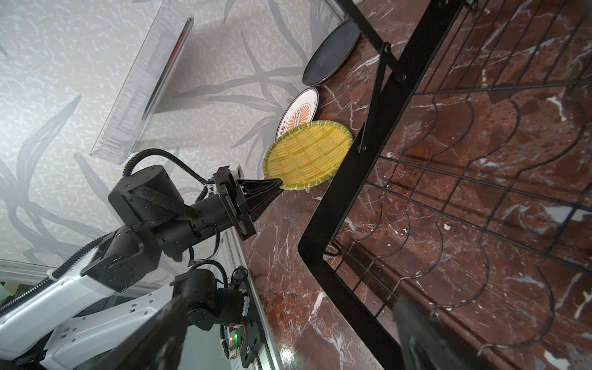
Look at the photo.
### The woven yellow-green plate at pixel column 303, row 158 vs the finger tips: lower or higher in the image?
Higher.

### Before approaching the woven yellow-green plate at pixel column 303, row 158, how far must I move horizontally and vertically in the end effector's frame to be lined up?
2.6cm right, then 5.9cm down.

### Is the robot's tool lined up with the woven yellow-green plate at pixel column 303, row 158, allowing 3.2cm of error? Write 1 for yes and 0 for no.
0

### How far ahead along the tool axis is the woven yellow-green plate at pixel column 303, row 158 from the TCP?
Around 35.3cm.

